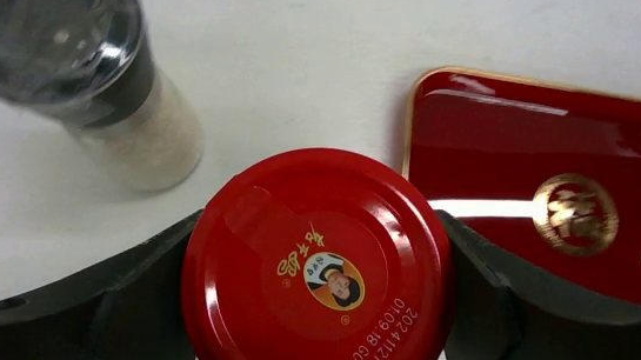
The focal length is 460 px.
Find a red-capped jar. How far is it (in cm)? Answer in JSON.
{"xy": [319, 281], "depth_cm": 10.6}
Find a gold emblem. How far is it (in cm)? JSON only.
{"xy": [575, 217], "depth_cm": 29.8}
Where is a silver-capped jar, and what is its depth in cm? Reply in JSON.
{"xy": [58, 40], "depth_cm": 15.6}
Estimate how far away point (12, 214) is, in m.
0.264
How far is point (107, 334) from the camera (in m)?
0.078
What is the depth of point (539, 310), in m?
0.069
